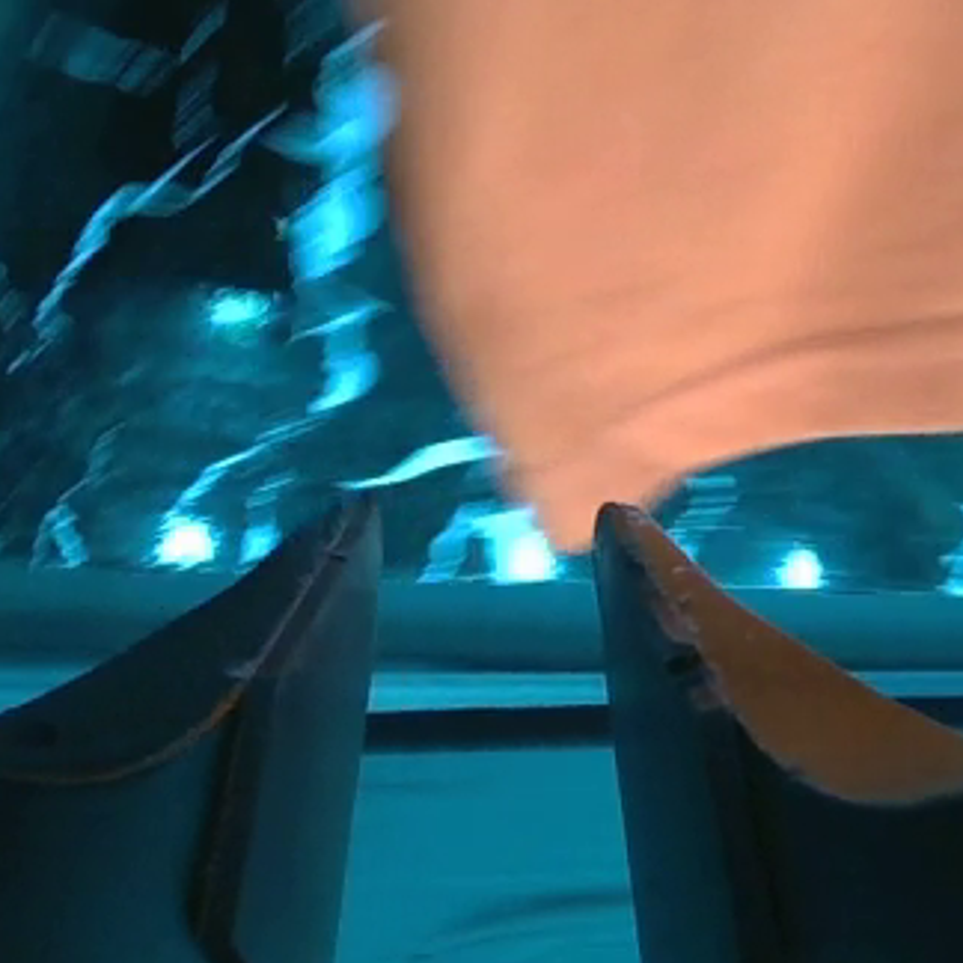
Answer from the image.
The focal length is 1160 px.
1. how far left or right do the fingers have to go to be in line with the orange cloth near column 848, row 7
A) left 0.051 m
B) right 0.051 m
B
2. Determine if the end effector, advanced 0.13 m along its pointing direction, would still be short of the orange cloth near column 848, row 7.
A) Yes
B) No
B
